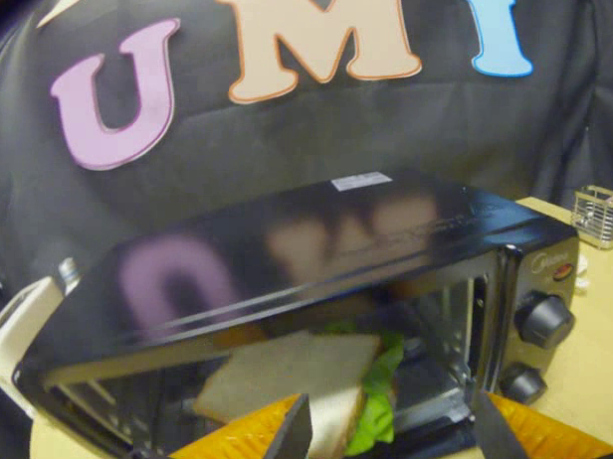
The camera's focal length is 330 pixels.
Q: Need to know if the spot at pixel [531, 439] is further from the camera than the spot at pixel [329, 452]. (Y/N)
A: N
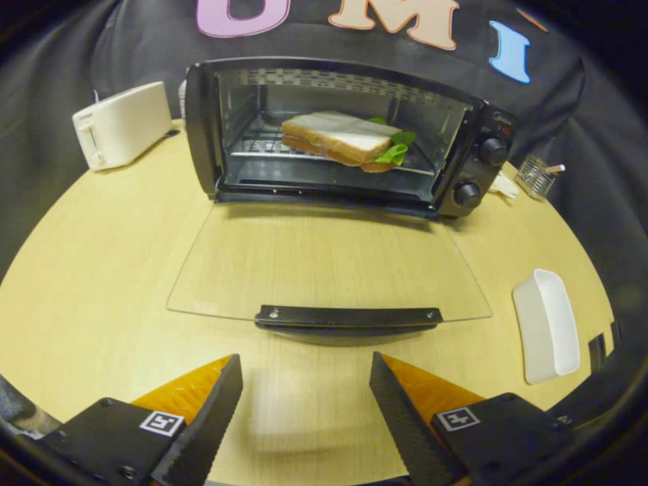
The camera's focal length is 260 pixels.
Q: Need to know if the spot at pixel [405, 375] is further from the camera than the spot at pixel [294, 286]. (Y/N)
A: N
